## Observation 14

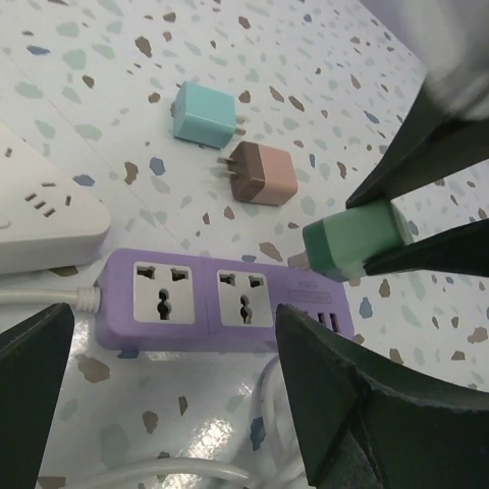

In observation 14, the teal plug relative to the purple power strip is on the left.
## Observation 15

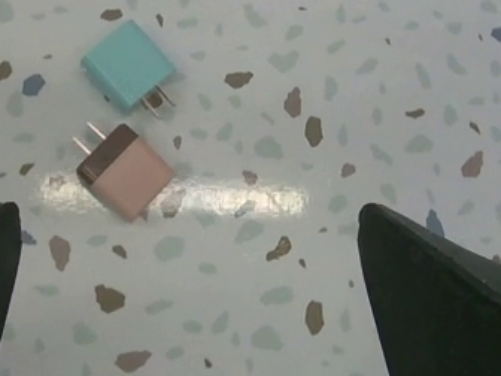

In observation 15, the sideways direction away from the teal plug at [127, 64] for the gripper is right.
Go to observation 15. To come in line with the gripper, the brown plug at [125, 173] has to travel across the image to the right.
